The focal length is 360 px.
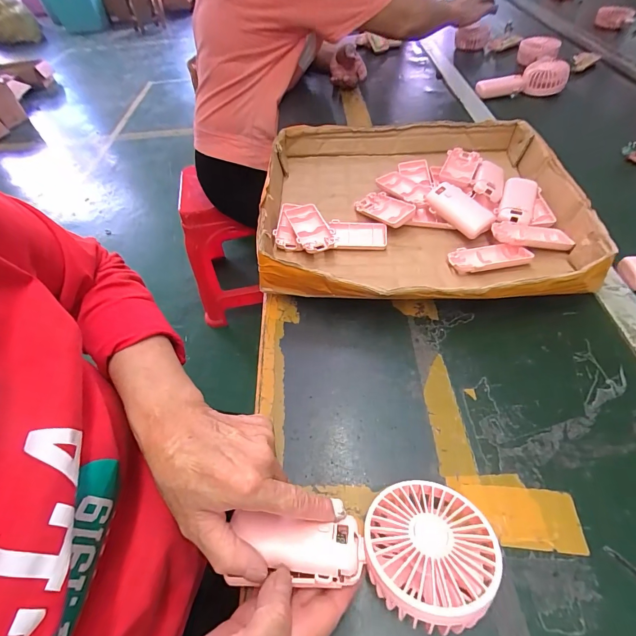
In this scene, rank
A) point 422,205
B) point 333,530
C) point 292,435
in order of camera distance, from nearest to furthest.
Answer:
point 333,530, point 292,435, point 422,205

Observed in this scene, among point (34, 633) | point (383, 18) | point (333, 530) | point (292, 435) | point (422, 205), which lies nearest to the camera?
point (34, 633)

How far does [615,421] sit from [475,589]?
228 millimetres

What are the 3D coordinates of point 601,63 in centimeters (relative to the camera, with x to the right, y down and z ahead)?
(63.4, -57.0, 79.5)

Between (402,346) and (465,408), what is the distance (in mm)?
90

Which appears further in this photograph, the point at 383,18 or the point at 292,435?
the point at 383,18

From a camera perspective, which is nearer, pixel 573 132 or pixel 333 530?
pixel 333 530

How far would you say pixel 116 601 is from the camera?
0.28 meters

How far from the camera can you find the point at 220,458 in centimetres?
23.5

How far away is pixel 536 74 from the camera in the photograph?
728 mm

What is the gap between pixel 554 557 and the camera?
0.27 meters

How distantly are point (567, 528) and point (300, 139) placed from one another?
60.7cm

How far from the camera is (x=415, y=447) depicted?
0.33m

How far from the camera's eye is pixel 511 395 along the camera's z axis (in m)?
0.36

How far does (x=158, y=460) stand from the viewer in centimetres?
23.7

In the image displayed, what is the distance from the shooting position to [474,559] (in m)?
0.23

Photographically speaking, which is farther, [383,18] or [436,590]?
[383,18]

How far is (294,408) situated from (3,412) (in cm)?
22.6

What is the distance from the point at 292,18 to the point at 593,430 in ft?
2.73

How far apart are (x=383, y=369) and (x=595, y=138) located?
0.95 meters

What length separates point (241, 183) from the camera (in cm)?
81.3

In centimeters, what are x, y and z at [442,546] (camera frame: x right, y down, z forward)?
(8.3, 15.2, 23.6)

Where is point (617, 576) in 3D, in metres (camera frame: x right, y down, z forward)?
(0.223, 0.192, 0.264)
